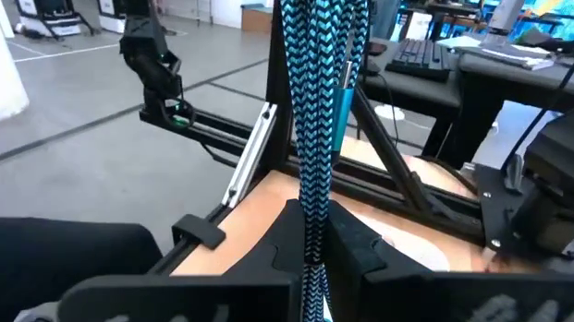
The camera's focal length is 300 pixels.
Is distance camera to point [61, 131] smaller than 1 m?
Answer: nope
please estimate depth for point [79, 181]
In meters, please. Roughly is fine.
Answer: 1.6 m
Is point [403, 62] nearer to the camera than point [91, 148], or the other way round?
Answer: point [403, 62]
What's the camera depth reading for point [46, 26]? In meters, please. Roughly is fine.
Answer: 3.4 m
depth of point [141, 17]
In meters, please. Roughly is fine.
Answer: 0.5 m
Let me check the distance from point [46, 26] to point [205, 237]. In meters, please. Roughly is fine.
Answer: 4.4 m
